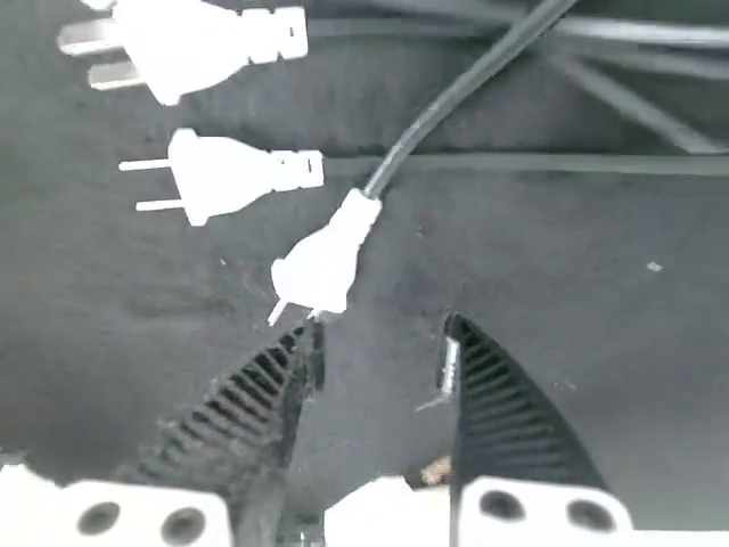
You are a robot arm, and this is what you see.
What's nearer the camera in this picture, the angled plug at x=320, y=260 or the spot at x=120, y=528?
The spot at x=120, y=528 is in front.
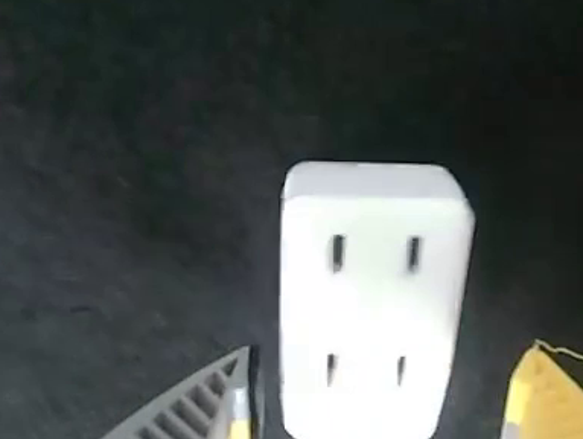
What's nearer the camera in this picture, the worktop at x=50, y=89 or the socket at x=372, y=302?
The socket is in front.
